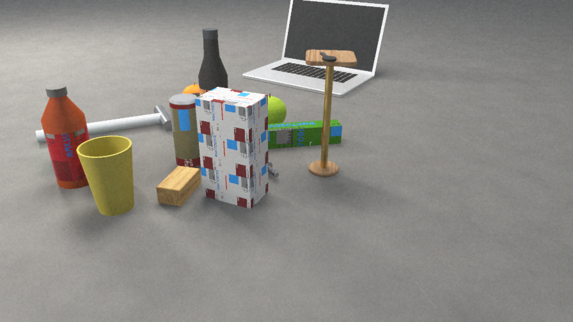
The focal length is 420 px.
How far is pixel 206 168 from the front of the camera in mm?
687

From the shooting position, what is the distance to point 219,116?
0.632 meters

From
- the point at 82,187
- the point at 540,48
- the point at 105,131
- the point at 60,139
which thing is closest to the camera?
the point at 60,139

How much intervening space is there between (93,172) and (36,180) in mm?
215

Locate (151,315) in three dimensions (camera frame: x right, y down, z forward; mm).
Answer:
(-156, 178, 488)

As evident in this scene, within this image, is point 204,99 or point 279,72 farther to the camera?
point 279,72

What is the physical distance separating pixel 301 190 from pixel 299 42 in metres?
0.867

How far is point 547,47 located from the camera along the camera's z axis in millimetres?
1823

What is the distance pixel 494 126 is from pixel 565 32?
1581 millimetres

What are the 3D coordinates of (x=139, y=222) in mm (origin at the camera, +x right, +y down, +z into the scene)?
(-225, 94, 650)

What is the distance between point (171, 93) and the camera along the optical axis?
47.16 inches

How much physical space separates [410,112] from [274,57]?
67.1 cm

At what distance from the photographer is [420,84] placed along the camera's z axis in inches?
51.61

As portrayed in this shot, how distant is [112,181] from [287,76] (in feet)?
2.629

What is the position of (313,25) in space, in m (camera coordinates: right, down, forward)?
(0.092, -0.461, 1.438)

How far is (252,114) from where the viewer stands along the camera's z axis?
0.623 meters

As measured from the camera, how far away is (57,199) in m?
0.702

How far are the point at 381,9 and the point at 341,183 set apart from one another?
777mm

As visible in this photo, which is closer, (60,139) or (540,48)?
(60,139)

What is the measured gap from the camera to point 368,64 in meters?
1.357

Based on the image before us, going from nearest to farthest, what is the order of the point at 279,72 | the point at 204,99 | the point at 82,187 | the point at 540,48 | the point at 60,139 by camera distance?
the point at 204,99
the point at 60,139
the point at 82,187
the point at 279,72
the point at 540,48

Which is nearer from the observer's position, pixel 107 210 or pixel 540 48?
pixel 107 210

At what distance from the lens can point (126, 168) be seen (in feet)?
2.096
